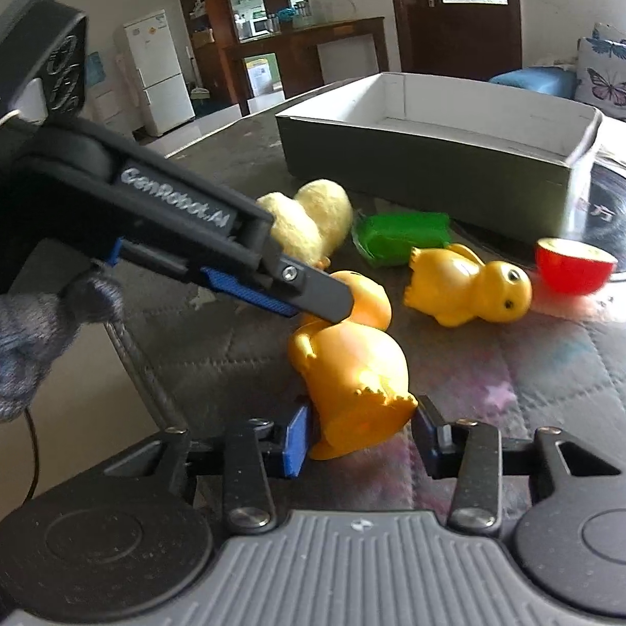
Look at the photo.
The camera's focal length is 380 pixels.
Query: If someone blew on the red half-fruit toy from the side facing the middle of the photo, which way would it drift in the image, right or left?
Result: right
Query: Turn the image upside down: which of the orange rubber duck or the green packet @ (403, 234) would now appear higher?
Result: the orange rubber duck
Query: Would it be accurate to say the red half-fruit toy is farther from the camera than the orange rubber duck?
Result: yes
Query: If a gradient fades the image to black at its top edge, which of the red half-fruit toy or the orange rubber duck would be dimmed more?
Result: the red half-fruit toy
Query: To start with the rightmost of the two items in the image, which should the arm pick up, the red half-fruit toy or the orange rubber duck?
Result: the red half-fruit toy
Query: After rotating the image a quarter turn to the right, would the green packet @ (403, 234) sit above or below the fluffy plush chick?
Result: below
